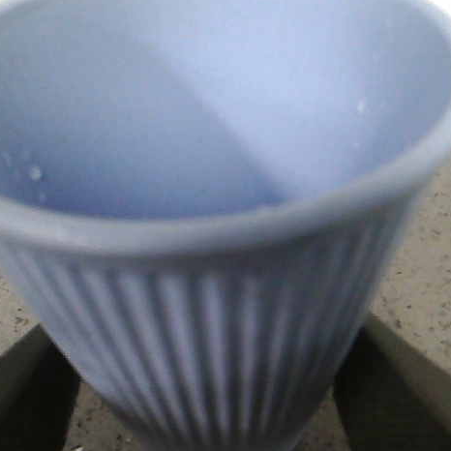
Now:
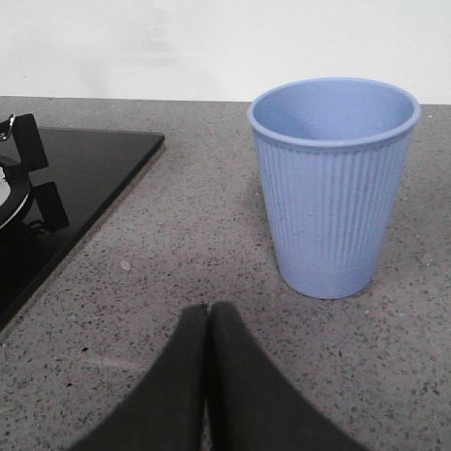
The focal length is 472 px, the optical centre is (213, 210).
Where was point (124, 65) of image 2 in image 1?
out of view
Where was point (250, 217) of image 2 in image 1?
hidden
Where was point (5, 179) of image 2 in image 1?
out of view
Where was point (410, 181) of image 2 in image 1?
hidden
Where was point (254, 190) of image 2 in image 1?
hidden
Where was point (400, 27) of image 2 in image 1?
out of view
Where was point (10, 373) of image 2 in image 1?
out of view
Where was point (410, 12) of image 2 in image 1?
out of view
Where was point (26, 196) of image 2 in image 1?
out of view
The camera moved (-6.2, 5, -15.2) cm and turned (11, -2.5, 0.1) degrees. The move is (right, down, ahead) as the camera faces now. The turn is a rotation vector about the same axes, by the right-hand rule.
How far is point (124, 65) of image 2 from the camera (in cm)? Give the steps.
In image 1: out of view, so can't triangulate
Estimated depth ≈ 55.6 cm
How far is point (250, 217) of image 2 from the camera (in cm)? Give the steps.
In image 1: hidden, so can't triangulate
Estimated depth ≈ 35.0 cm
